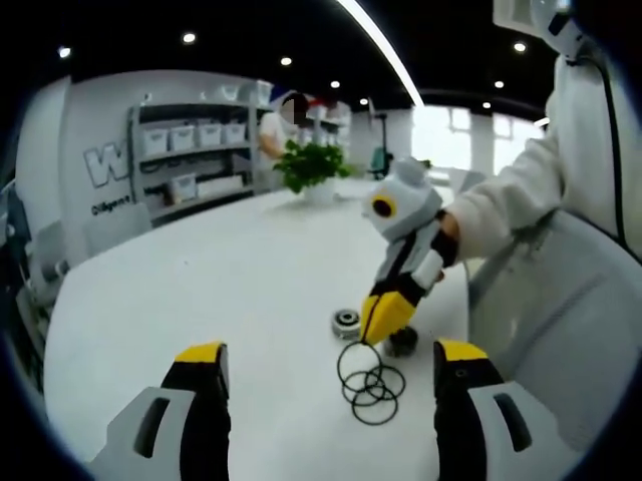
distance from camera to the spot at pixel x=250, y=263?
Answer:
~0.450 meters.
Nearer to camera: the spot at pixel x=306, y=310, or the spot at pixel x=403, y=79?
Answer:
The spot at pixel x=306, y=310.
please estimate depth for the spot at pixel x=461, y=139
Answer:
~3.754 meters.
